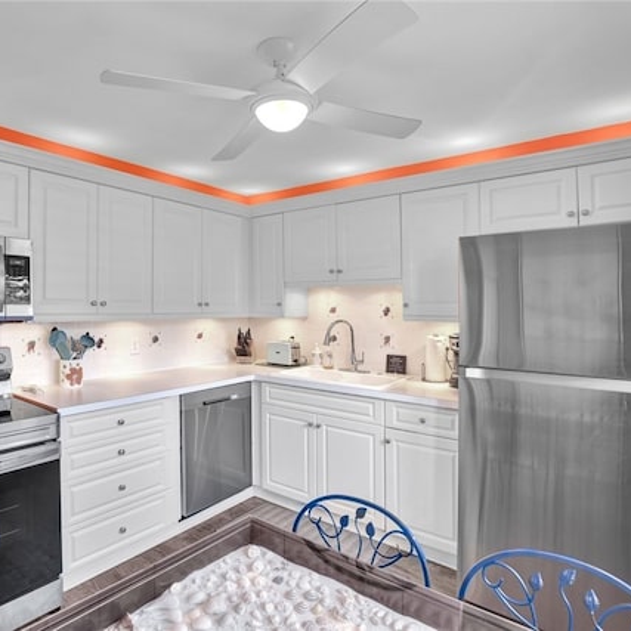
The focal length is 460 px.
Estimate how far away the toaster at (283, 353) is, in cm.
379.1
